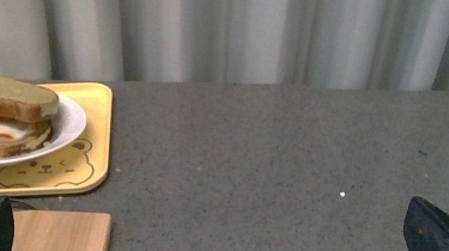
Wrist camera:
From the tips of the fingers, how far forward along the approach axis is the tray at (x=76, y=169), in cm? Depth-wise, along the approach, the tray at (x=76, y=169) lies in front of the fingers by 34.1 centimetres.
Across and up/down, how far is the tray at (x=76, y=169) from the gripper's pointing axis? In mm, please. To line the gripper up with the tray at (x=76, y=169) in its own frame, it should move 101 millimetres left and 256 millimetres down.
